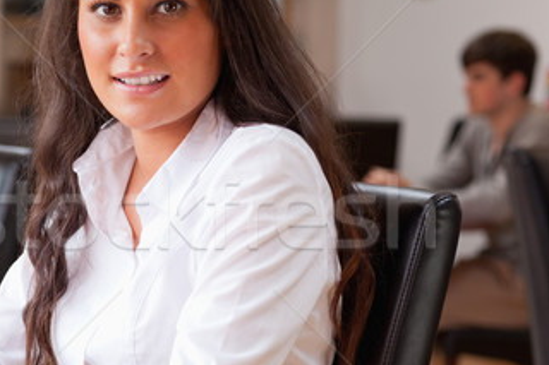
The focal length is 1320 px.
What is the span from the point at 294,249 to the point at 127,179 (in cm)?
30

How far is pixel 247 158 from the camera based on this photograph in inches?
48.0

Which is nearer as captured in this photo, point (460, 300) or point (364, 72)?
point (460, 300)

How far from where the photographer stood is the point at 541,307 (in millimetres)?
2260

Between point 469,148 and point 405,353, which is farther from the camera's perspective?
point 469,148

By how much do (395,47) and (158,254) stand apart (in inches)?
212

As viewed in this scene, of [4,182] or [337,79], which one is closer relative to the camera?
[4,182]

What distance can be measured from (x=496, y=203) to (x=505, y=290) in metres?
0.35

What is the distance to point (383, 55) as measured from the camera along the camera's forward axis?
663 centimetres

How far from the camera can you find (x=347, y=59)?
271 inches

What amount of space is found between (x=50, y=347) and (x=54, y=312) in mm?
37

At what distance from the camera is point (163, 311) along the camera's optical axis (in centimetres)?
124

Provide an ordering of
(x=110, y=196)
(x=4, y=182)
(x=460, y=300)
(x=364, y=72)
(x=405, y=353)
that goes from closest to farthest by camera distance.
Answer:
1. (x=405, y=353)
2. (x=110, y=196)
3. (x=4, y=182)
4. (x=460, y=300)
5. (x=364, y=72)

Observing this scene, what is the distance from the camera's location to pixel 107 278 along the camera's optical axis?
4.37 feet

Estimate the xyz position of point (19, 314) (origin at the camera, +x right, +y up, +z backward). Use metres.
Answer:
(-0.27, -0.14, -1.41)

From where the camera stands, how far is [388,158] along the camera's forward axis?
15.8 ft

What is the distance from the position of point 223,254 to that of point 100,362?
0.20m

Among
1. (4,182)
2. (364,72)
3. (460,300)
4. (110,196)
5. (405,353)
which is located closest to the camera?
(405,353)

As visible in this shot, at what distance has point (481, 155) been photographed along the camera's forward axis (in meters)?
4.37

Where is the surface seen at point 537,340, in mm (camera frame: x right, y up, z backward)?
(447, -268, -2272)

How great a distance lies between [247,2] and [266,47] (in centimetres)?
5

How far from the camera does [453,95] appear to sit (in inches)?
243

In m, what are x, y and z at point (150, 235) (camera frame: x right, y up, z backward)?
(-0.12, -0.05, -1.29)
